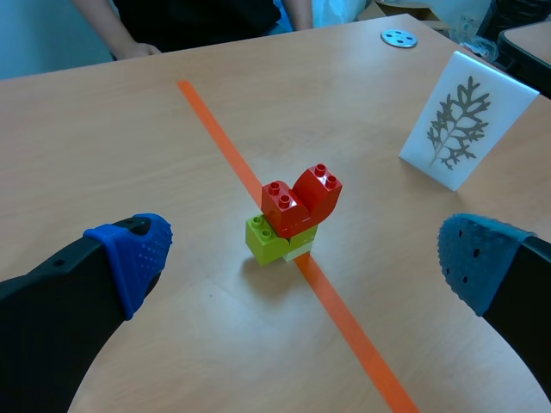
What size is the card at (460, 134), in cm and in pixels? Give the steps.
Physical size ≈ 15.0 cm
Opposite edges: (435, 179), (497, 71)
Apparent size = √((497 - 435)² + (179 - 71)²) = 125 px
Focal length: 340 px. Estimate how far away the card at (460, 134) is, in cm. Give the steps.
Distance = focal length × physical size / apparent size = 340 × 15.0 / 125 = 40.8 cm
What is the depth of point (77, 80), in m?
0.511
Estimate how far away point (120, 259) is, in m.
0.088
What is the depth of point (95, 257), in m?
0.080
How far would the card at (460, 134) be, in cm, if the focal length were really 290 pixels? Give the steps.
Distance = focal length × physical size / apparent size = 290 × 15.0 / 125 = 34.8 cm
